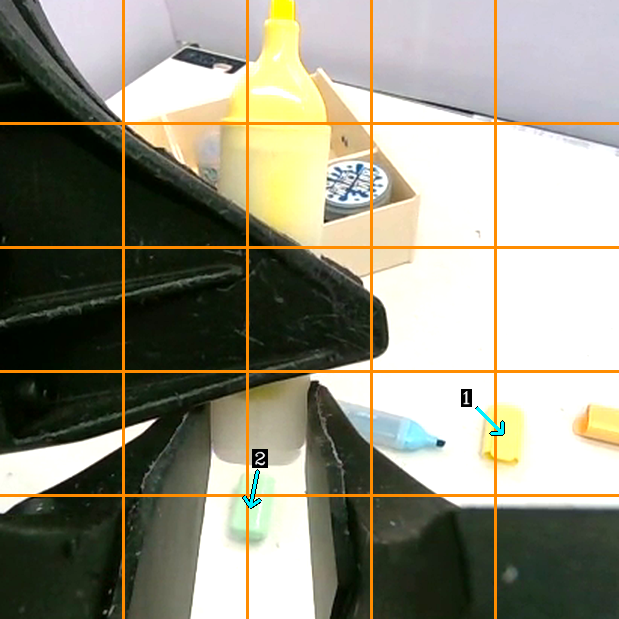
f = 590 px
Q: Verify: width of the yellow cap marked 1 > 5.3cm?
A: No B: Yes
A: A
